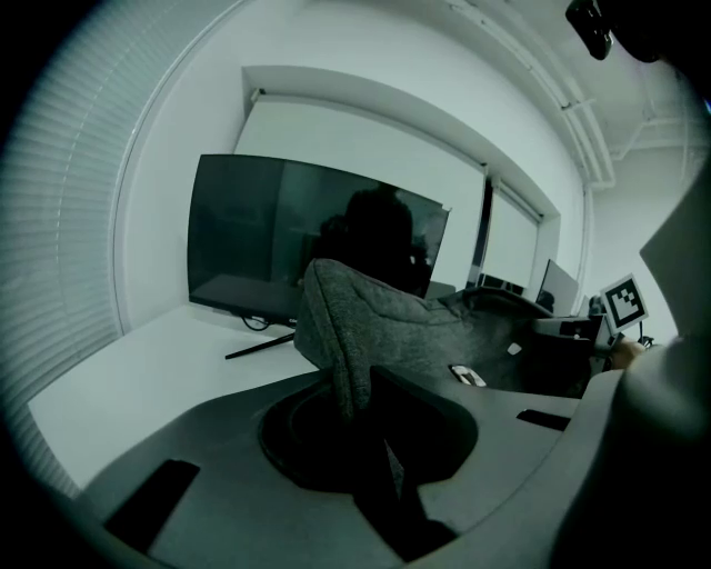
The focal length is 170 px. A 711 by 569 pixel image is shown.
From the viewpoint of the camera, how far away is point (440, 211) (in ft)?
1.19

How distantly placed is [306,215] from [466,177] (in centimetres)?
88.9

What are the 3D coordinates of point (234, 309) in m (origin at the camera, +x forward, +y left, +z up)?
(0.353, 0.301, -0.061)

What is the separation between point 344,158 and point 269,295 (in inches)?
24.30

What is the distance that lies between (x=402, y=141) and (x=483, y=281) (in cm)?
91.9

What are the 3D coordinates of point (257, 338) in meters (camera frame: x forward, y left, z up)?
(0.426, 0.290, -0.155)

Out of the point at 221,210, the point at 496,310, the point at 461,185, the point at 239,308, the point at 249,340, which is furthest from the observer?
the point at 461,185

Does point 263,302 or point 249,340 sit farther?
point 249,340

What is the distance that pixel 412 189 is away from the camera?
678 mm

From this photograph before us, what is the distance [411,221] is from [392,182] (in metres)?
0.42

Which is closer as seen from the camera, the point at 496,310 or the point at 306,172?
the point at 496,310

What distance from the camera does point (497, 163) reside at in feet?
2.18

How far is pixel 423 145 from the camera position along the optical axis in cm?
64.1

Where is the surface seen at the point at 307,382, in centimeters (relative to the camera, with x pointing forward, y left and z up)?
(7.3, 2.5, -4.8)

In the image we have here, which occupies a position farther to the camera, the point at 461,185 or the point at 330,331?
the point at 461,185

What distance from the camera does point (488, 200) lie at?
837mm

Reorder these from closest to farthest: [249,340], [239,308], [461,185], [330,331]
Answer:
[330,331] → [239,308] → [249,340] → [461,185]

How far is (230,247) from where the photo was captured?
31.0 centimetres

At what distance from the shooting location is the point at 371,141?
0.60 meters

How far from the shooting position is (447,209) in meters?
0.36

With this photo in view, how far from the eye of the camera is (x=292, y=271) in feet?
1.14

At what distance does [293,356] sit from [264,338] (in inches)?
4.38

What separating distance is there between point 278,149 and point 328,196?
514 millimetres
